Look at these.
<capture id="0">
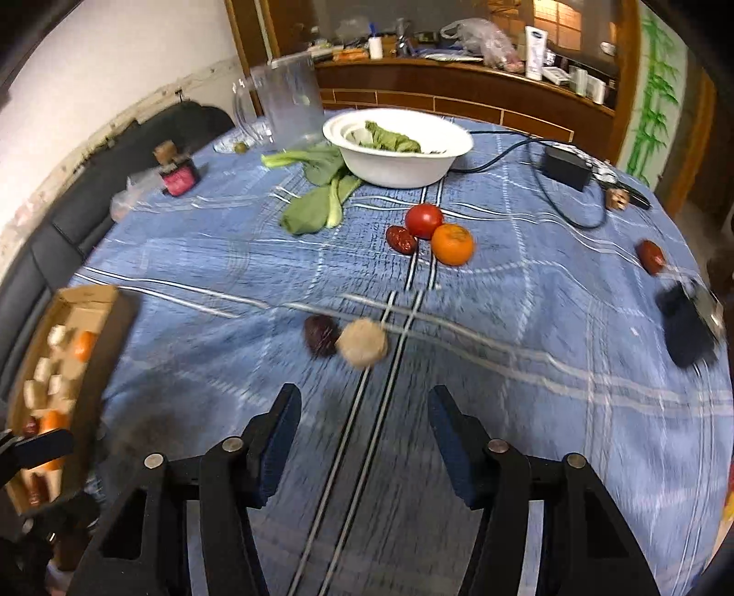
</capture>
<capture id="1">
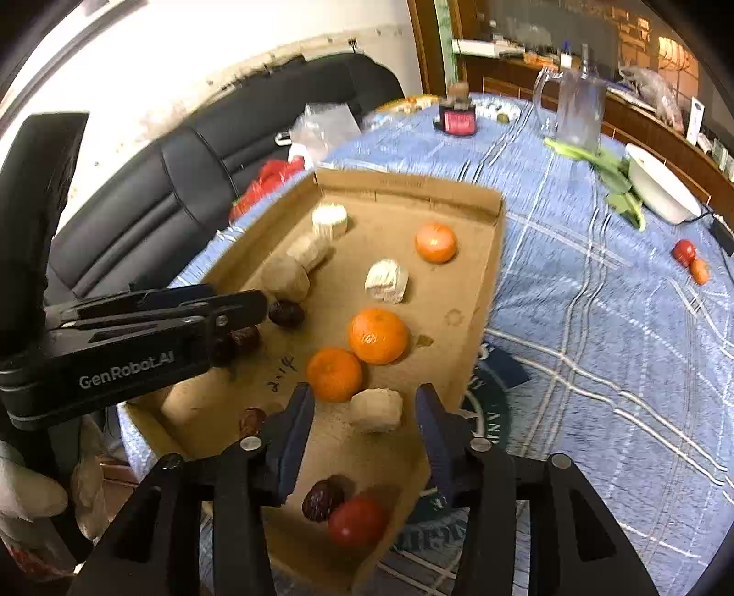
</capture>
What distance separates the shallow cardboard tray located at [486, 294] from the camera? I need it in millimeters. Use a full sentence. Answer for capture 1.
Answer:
The distance from the camera to the shallow cardboard tray located at [486, 294] is 170mm.
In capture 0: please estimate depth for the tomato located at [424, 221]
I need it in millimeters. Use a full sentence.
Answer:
The tomato located at [424, 221] has a depth from the camera of 205mm.
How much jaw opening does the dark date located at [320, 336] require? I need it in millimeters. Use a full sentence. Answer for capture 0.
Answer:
The dark date located at [320, 336] is roughly 21mm across.
